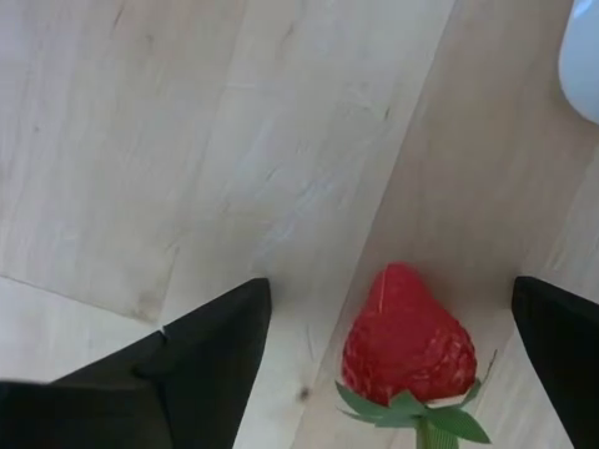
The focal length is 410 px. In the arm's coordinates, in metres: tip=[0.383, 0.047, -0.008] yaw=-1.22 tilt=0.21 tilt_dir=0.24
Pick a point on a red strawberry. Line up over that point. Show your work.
Red strawberry: at (408, 349)
Spot straight below the gripper: (395, 298)
Offset right in the picture: about 0.001 m
Offset up in the picture: about -0.004 m
Picture right, in the arm's axes = (cos(yaw), sin(yaw)) = (cos(-1.22), sin(-1.22)) = (0.344, -0.939)
Picture up, in the arm's axes = (-sin(yaw), cos(yaw)) = (0.939, 0.344)
Move = offset right * picture right + offset up * picture up = 0.001 * (0.344, -0.939) + (-0.004) * (0.939, 0.344) = (-0.003, -0.002) m
Goal = tip + move = (0.383, 0.047) + (-0.003, -0.002) = (0.380, 0.045) m
Distance to move = sqrt((-0.003)^2 + (-0.002)^2) = 0.004 m
Lined up to begin with (within 0.02 m)? 0.004 < 0.02, so yes
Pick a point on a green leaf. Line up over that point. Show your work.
Green leaf: at (370, 409)
Spot straight below the gripper: (395, 298)
Offset right in the picture: about -0.008 m
Offset up in the picture: about -0.016 m
Picture right, in the arm's axes = (cos(yaw), sin(yaw)) = (cos(-1.22), sin(-1.22)) = (0.344, -0.939)
Picture up, in the arm's axes = (-sin(yaw), cos(yaw)) = (0.939, 0.344)
Move = offset right * picture right + offset up * picture up = -0.008 * (0.344, -0.939) + (-0.016) * (0.939, 0.344) = (-0.018, 0.002) m
Goal = tip + move = (0.383, 0.047) + (-0.018, 0.002) = (0.365, 0.049) m
Distance to move = sqrt((-0.018)^2 + 0.002^2) = 0.018 m
Lined up to begin with (within 0.02 m)? 0.018 < 0.02, so yes
